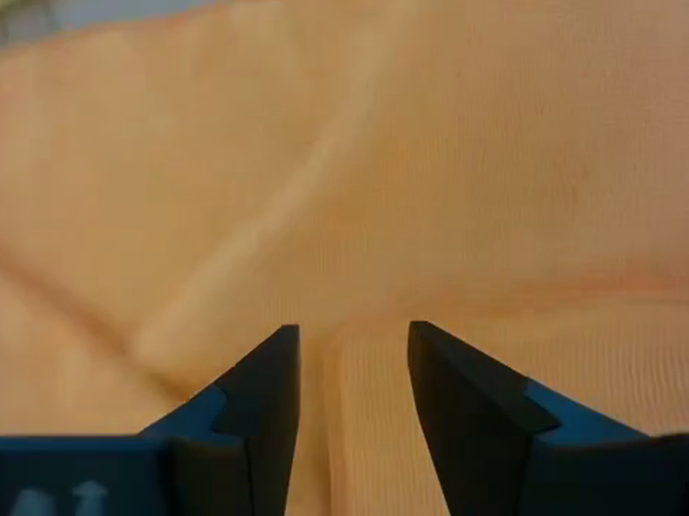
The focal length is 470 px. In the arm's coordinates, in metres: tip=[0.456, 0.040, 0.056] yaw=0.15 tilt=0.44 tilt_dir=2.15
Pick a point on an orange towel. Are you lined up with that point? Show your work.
Orange towel: pixel (348, 166)
Where the gripper would land: (369, 323)
Gap right in the picture ≈ -0.007 m
Gap up in the picture ≈ 0.057 m
Picture right, in the arm's axes = (cos(yaw), sin(yaw)) = (cos(0.15), sin(0.15)) = (0.989, 0.149)
Picture up, in the arm's axes = (-sin(yaw), cos(yaw)) = (-0.149, 0.989)
Move = gap right * picture right + gap up * picture up = -0.007 * (0.989, 0.149) + 0.057 * (-0.149, 0.989) = (-0.015, 0.055) m
Target = tip + move = (0.456, 0.040) + (-0.015, 0.055) = (0.441, 0.095) m
Length of the move = sqrt((-0.015)^2 + 0.055^2) = 0.057 m
Lined up (within 0.02 m)? 0.057 >= 0.02, so no
